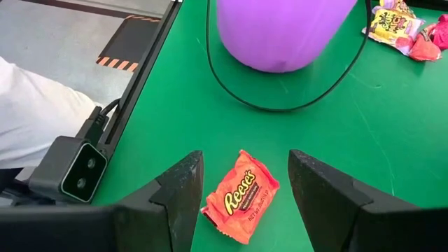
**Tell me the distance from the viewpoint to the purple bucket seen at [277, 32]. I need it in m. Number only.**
0.231

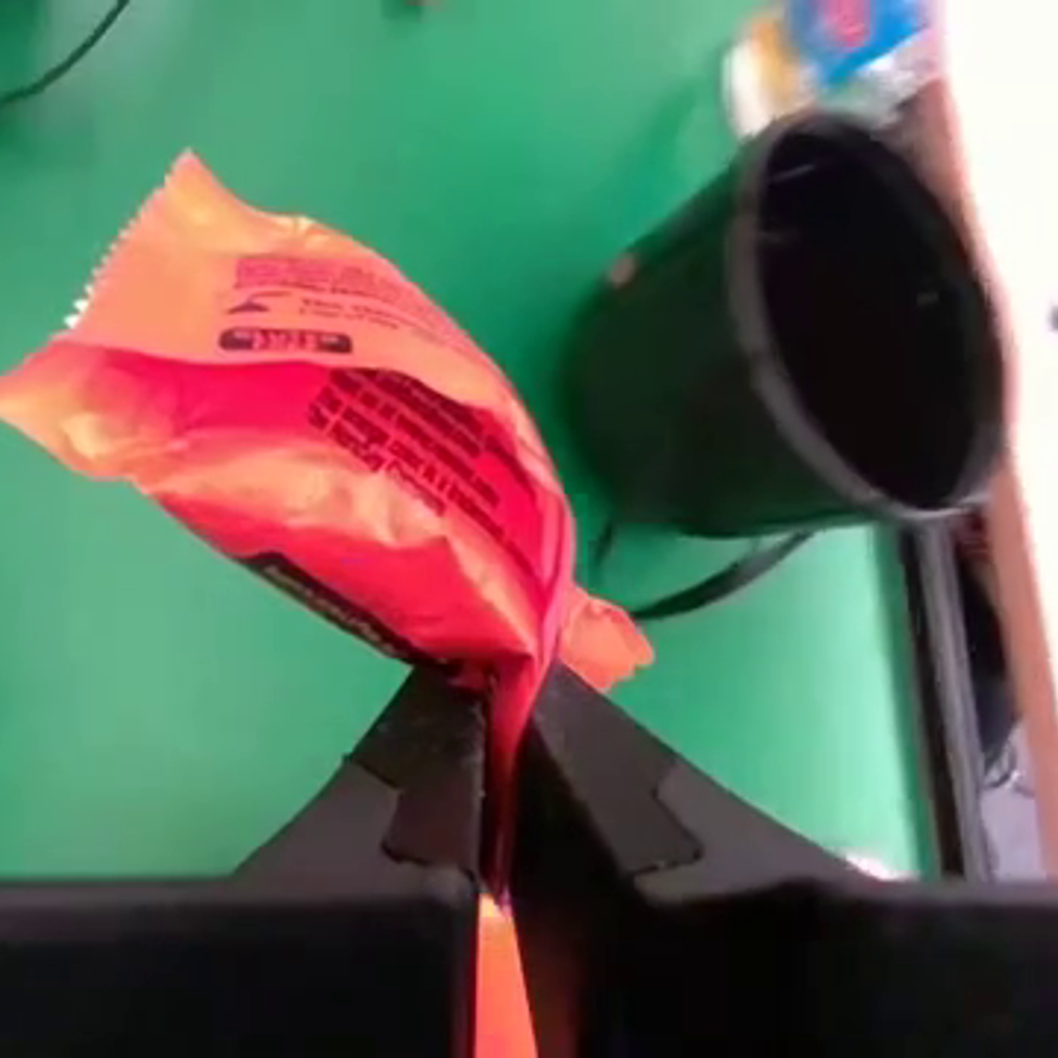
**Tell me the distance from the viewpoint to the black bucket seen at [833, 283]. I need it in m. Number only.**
0.474

